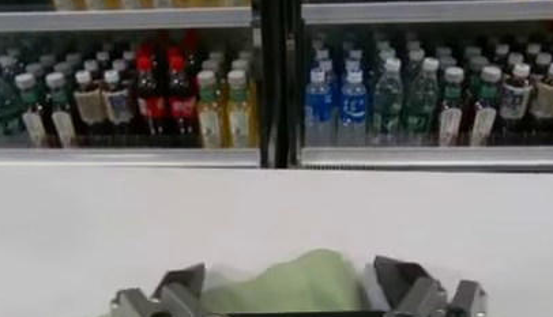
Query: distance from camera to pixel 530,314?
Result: 0.193 m
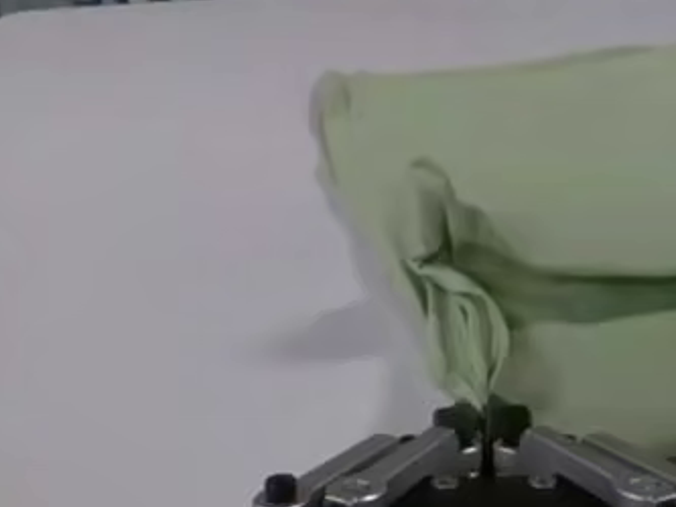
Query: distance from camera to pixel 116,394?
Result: 0.276 m
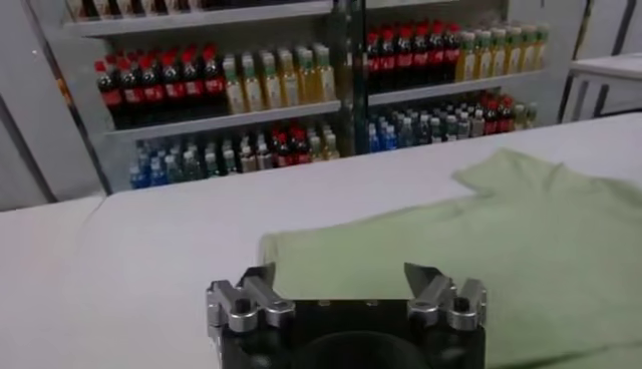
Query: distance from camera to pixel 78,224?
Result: 0.525 m
